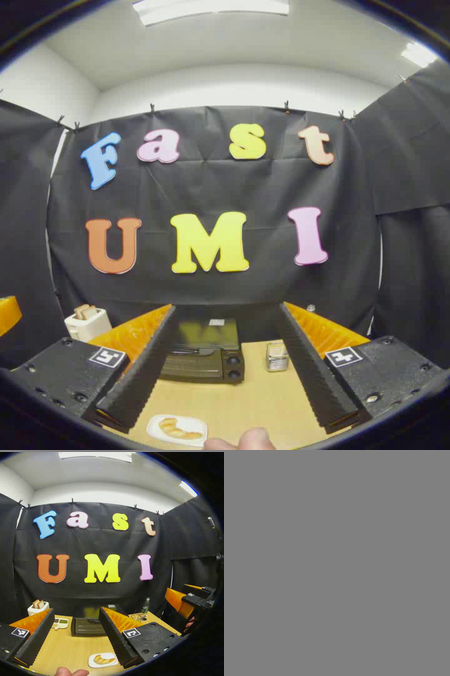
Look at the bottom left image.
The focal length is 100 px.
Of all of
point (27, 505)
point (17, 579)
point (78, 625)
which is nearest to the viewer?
point (78, 625)

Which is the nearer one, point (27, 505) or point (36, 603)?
point (36, 603)

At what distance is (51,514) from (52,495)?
43.7 centimetres

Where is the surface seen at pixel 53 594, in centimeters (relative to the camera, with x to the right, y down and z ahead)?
(-48.8, 31.0, 71.4)

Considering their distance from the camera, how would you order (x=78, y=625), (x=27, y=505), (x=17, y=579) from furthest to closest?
(x=27, y=505)
(x=17, y=579)
(x=78, y=625)

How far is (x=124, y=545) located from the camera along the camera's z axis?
3.230 feet

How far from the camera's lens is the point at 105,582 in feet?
2.868

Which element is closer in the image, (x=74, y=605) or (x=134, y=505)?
(x=74, y=605)

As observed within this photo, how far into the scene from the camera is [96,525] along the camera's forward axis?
91.5 cm

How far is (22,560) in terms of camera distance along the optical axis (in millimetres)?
606

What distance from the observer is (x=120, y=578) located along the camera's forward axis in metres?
0.926

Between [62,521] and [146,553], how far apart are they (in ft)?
3.015

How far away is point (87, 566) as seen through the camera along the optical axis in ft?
2.779

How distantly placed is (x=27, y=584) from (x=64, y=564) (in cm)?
41.4

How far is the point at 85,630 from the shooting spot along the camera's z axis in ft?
1.400

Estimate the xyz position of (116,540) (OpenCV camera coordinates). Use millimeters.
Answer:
(57, -264, 966)

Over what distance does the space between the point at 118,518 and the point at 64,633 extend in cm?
125.2

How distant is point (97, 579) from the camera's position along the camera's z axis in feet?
2.854

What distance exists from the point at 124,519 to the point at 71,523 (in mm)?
586

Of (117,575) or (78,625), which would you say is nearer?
(78,625)

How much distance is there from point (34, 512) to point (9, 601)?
3.531 feet

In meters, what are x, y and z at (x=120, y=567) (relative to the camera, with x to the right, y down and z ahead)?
(0.085, 0.037, 0.939)

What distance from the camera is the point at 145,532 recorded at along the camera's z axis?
102.2 centimetres
